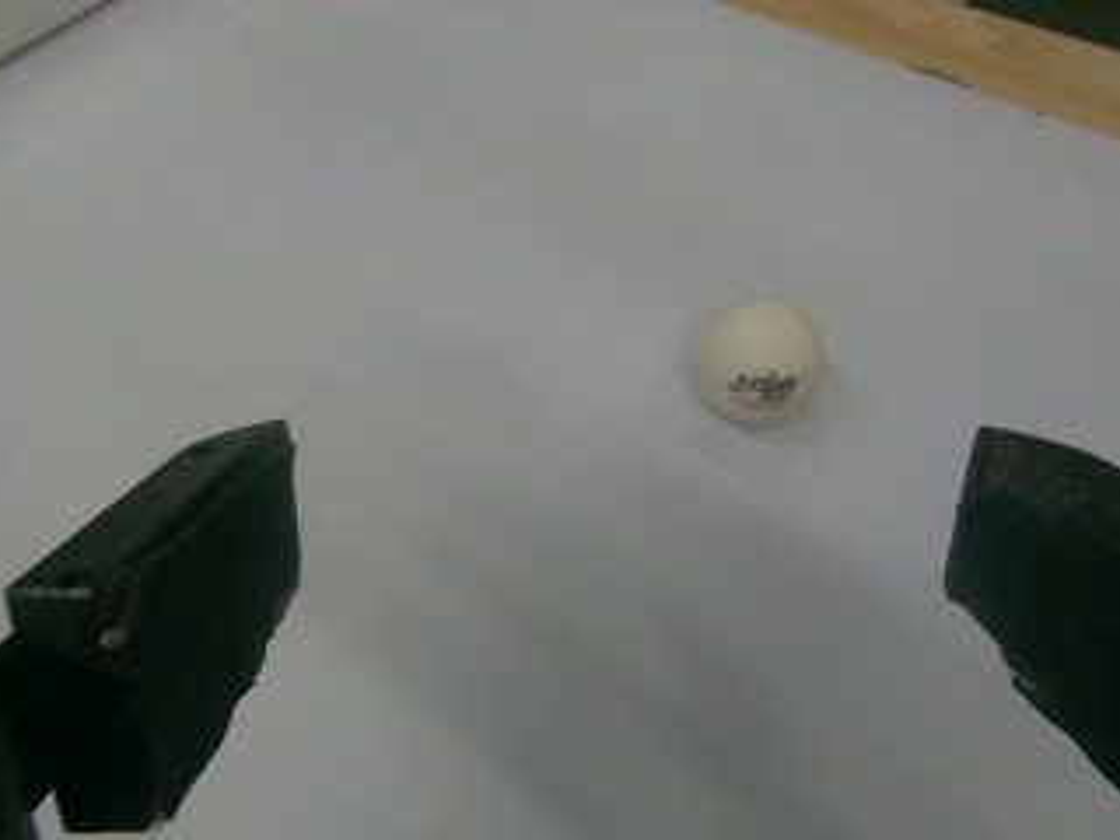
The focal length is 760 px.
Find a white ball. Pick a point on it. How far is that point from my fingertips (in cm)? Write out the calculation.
Where the fingertips would meet: at (605, 463), depth: about 11.2 cm
White ball: at (761, 351), depth: about 22.3 cm
Ahead = object depth - fingertip depth = 22.3 - 11.2 = 11.1 cm
Right of the fingertips: about 5.5 cm
Down from the fingertips: about -2.6 cm
Straight-line distance = sqrt(ahead^2 + right^2 + down^2) = sqrt(11.1^2 + 5.5^2 + (-2.6)^2) = 12.7 cm
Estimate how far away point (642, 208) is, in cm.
30.7
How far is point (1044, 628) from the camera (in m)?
0.075
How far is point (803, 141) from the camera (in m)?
0.324
